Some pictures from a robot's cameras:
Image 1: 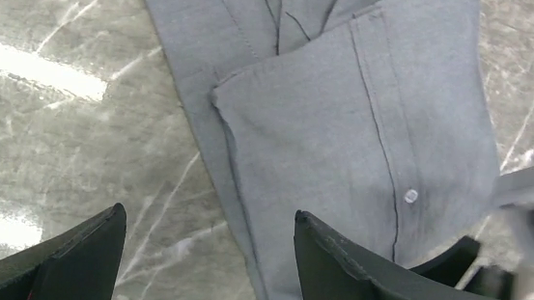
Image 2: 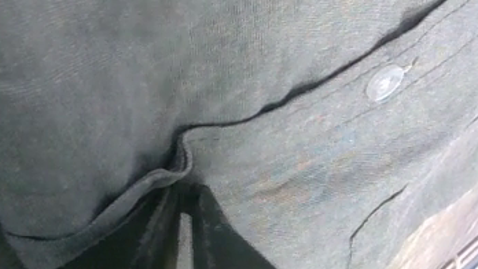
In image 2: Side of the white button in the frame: right.
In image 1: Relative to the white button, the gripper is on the left.
